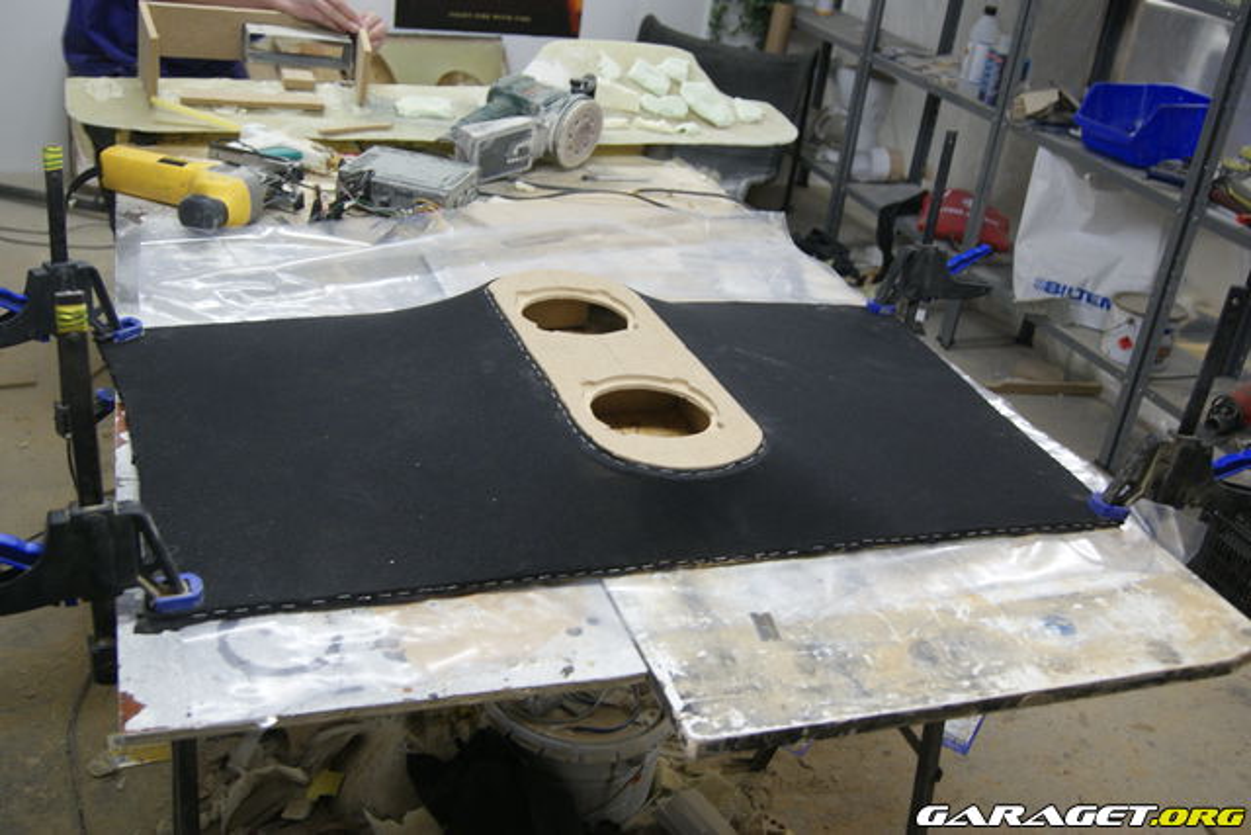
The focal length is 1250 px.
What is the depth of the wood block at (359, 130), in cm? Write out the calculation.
Edge pixels: (316, 133), (392, 126)
Real span across the line of sight ≈ 12.4 cm
Apparent span = √((392 − 316)² + (133 − 126)²) = 76 px
Depth = focal length × real span ÷ apparent span = 1250 × 12.4 ÷ 76 = 203.9 cm
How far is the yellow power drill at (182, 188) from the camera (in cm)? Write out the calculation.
Edge pixels: (100, 176), (265, 205)
Real span across the line of sight ≈ 24.6 cm
Apparent span = √((265 − 100)² + (205 − 176)²) = 168 px
Depth = focal length × real span ÷ apparent span = 1250 × 24.6 ÷ 168 = 183.0 cm
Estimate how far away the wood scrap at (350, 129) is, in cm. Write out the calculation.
Edge pixels: (316, 133), (392, 126)
Real span across the line of sight ≈ 12.4 cm
Apparent span = √((392 − 316)² + (133 − 126)²) = 76 px
Depth = focal length × real span ÷ apparent span = 1250 × 12.4 ÷ 76 = 203.9 cm
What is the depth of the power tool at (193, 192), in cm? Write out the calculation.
Edge pixels: (100, 175), (265, 206)
Real span across the line of sight ≈ 24.6 cm
Apparent span = √((265 − 100)² + (206 − 175)²) = 168 px
Depth = focal length × real span ÷ apparent span = 1250 × 24.6 ÷ 168 = 183.0 cm
